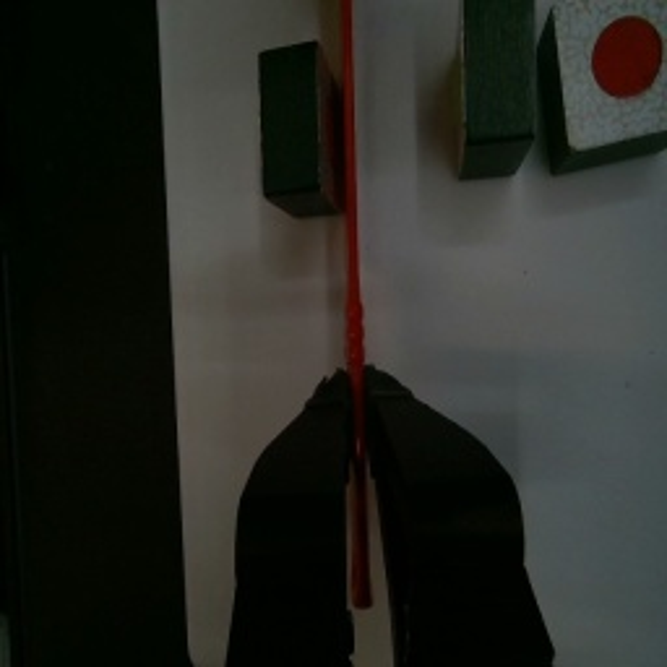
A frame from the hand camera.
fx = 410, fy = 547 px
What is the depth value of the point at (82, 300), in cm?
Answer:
The depth is 19.1 centimetres.
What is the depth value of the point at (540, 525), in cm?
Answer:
The depth is 14.5 centimetres.
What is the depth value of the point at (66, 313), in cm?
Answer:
The depth is 19.3 centimetres.
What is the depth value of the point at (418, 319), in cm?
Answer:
The depth is 15.4 centimetres.
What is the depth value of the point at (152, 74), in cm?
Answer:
The depth is 17.9 centimetres.
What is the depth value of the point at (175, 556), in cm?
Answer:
The depth is 18.2 centimetres.
